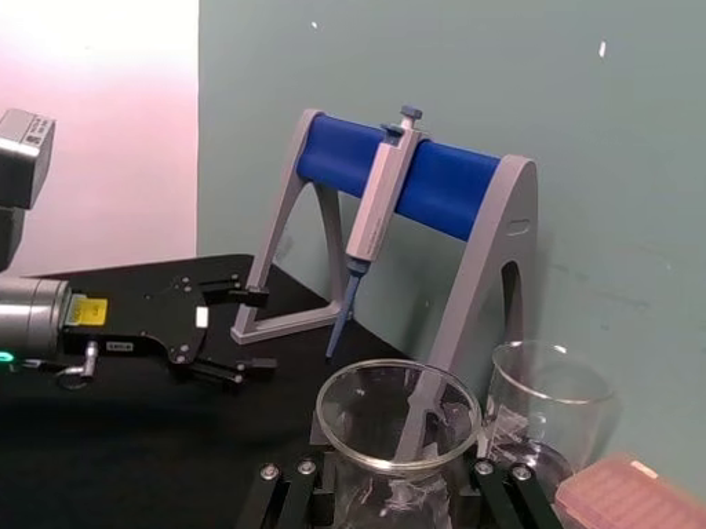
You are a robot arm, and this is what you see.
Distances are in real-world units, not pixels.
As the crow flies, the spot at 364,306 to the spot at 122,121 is 63.0 cm.
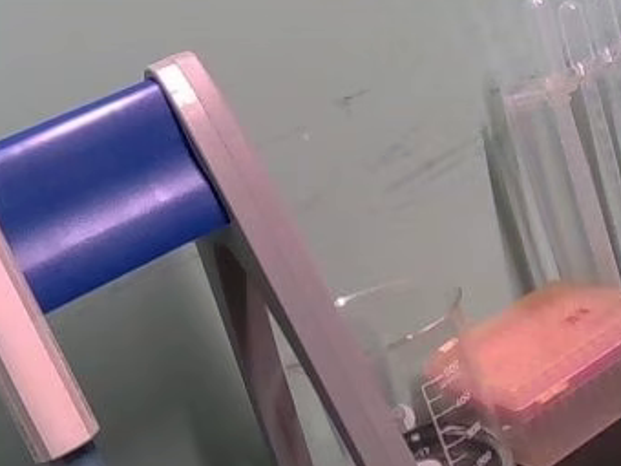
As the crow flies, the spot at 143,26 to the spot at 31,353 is 29.5 cm.
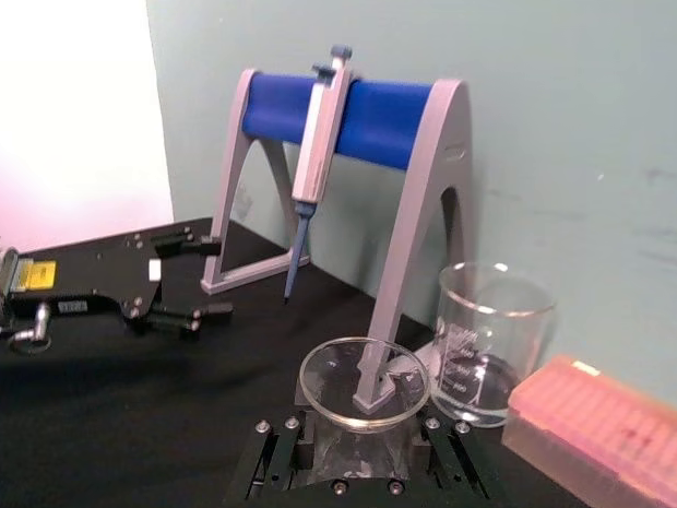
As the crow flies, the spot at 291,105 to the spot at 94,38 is 66.7 cm.
